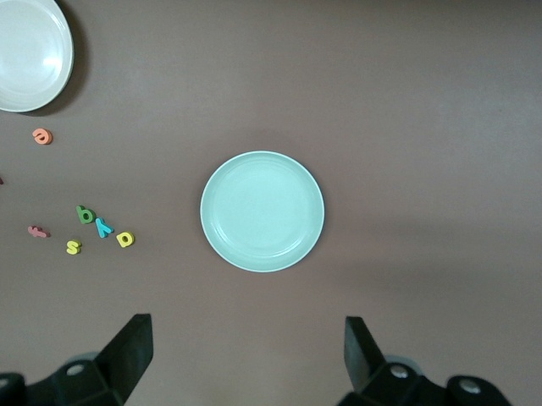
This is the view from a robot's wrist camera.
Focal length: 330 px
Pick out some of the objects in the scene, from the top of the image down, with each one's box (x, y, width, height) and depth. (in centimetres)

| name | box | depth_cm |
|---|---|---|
| white plate | [0, 0, 74, 112] | 51.7 |
| orange letter | [32, 128, 21, 17] | 53.8 |
| turquoise plate | [200, 151, 124, 121] | 54.7 |
| blue letter | [96, 217, 18, 22] | 56.5 |
| yellow letter | [116, 232, 19, 16] | 57.3 |
| yellow letter | [66, 240, 15, 15] | 57.2 |

